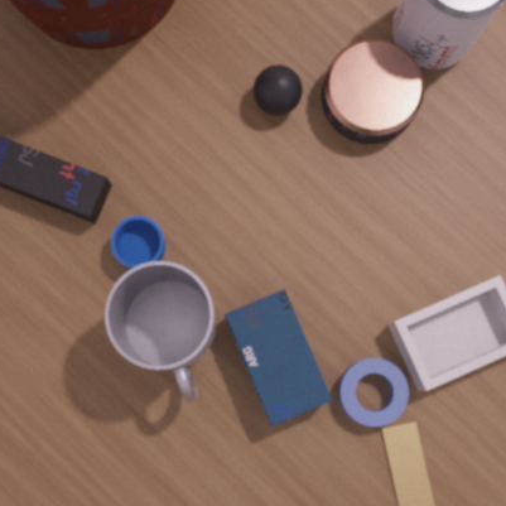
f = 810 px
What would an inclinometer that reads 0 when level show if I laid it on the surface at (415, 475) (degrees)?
0
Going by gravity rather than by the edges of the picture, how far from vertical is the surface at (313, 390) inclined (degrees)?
90
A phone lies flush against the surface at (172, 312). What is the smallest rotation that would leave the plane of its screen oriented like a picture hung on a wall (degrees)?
90
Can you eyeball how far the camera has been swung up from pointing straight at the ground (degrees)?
9
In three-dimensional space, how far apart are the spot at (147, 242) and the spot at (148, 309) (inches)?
2
